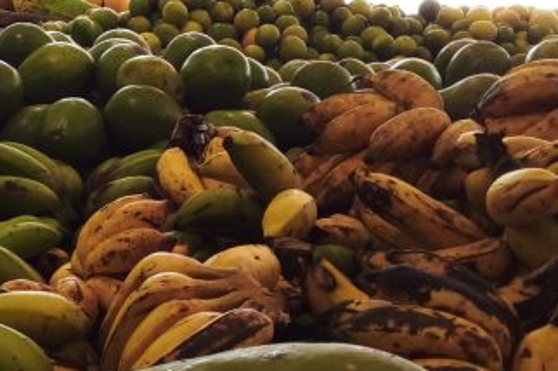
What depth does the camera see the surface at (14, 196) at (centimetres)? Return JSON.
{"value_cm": 126.9}

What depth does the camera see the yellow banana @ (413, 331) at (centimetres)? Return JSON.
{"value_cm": 98.0}

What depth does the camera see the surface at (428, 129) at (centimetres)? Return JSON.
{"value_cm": 121.0}

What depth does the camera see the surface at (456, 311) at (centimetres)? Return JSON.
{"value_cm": 100.9}

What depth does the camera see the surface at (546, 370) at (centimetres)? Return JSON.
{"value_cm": 97.5}

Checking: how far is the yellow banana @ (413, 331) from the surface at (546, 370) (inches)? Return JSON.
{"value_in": 3.5}

